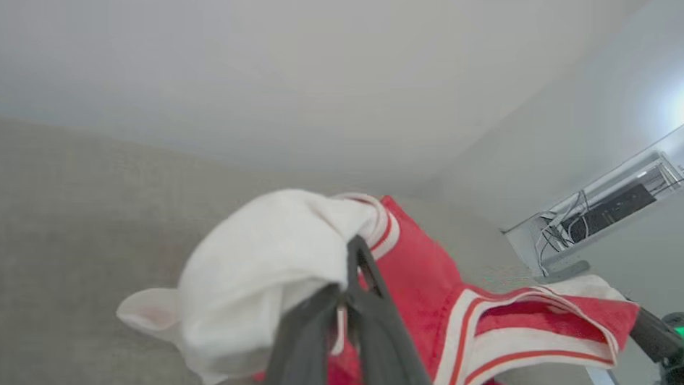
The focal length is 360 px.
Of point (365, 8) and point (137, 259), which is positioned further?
point (365, 8)

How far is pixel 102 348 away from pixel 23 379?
36 millimetres

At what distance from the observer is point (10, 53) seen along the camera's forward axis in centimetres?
28.9

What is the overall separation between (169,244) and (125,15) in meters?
0.20

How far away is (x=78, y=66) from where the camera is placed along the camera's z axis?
0.32 metres

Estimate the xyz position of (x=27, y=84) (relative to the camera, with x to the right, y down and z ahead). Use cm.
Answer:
(-28.6, -9.8, 31.3)

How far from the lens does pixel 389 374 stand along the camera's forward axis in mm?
63

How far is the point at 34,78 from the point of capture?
0.31 m

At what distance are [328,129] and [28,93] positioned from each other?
12.63 inches

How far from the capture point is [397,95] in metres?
0.48

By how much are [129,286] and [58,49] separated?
228mm

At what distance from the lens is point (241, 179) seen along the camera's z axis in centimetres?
34.0

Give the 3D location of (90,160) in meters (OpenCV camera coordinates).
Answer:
(-0.189, -0.024, 0.263)

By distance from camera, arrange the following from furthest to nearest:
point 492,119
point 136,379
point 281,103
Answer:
point 492,119 > point 281,103 > point 136,379

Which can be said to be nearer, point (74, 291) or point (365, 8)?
point (74, 291)

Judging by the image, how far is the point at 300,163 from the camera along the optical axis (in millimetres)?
526

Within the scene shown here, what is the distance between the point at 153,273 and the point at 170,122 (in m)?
0.22

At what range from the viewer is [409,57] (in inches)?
17.30

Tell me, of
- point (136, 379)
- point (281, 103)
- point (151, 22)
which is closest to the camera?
point (136, 379)

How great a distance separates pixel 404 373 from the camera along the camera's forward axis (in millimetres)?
62

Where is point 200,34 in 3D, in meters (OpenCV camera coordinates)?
(-0.132, -0.149, 0.331)

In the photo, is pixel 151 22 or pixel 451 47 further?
pixel 451 47

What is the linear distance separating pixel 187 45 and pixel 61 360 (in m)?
0.28
